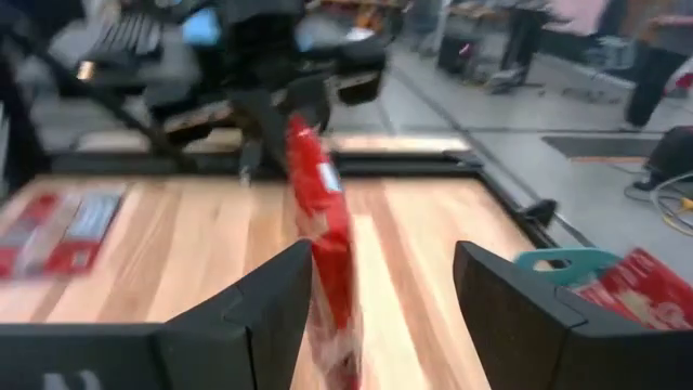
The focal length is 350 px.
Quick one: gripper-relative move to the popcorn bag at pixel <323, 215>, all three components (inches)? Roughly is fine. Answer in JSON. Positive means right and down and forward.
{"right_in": -1, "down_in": 0, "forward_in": 1}
